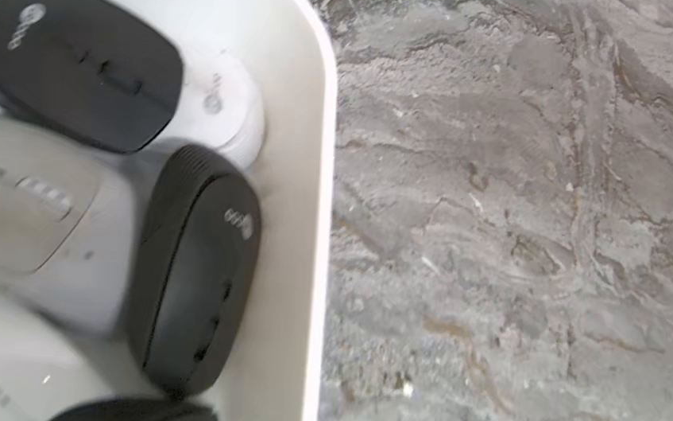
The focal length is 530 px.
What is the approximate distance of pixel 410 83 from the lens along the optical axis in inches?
13.57

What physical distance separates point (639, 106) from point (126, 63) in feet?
1.272

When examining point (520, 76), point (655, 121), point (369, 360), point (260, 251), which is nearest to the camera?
point (260, 251)

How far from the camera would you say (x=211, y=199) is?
20.6 centimetres

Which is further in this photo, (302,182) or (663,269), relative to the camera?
(663,269)

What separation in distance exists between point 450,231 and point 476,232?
0.019 meters

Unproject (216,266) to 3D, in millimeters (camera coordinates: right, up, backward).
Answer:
(-48, -20, -205)

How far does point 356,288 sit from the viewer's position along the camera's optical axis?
28.8 centimetres

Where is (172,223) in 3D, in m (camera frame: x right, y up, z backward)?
(-0.064, -0.005, -0.196)

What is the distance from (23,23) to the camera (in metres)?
0.191

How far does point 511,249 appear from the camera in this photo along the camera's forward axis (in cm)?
35.0

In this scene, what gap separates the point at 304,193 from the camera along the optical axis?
0.722 ft

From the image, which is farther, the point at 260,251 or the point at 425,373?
the point at 425,373

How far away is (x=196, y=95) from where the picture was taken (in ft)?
0.767

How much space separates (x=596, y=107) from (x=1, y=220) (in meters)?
0.396

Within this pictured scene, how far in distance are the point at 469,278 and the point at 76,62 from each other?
23.6 cm

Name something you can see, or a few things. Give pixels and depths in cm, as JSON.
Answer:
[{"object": "storage box", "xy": [319, 197], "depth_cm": 21.3}]

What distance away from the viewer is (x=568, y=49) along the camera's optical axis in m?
0.431
